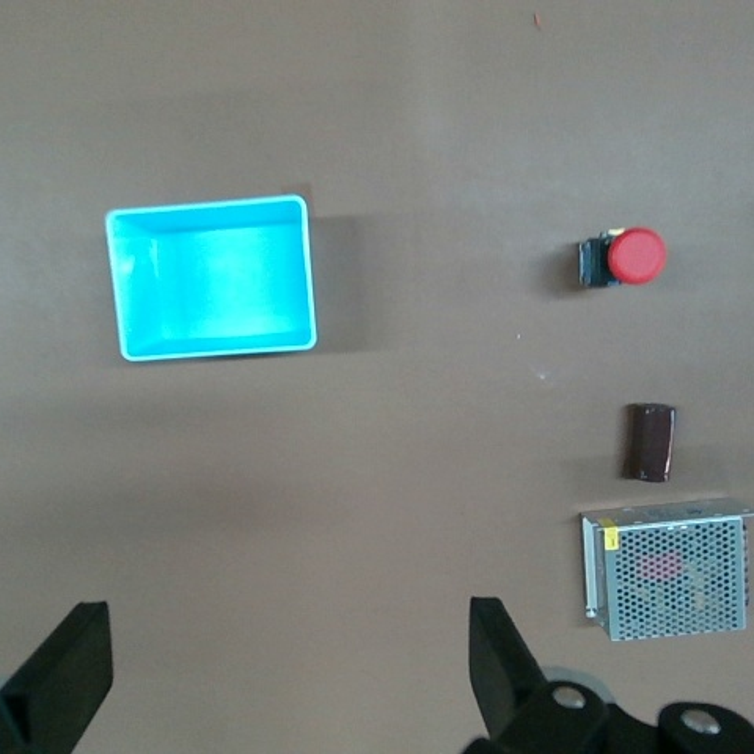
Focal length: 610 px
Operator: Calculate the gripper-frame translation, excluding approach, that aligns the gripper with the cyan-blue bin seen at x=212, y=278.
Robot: left: 9.0 centimeters, up: 11.9 centimeters
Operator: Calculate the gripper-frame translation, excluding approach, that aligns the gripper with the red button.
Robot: right: 22.0 centimeters, up: 12.6 centimeters
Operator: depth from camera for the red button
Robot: 41.9 centimeters
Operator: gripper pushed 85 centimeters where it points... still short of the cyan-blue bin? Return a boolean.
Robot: false
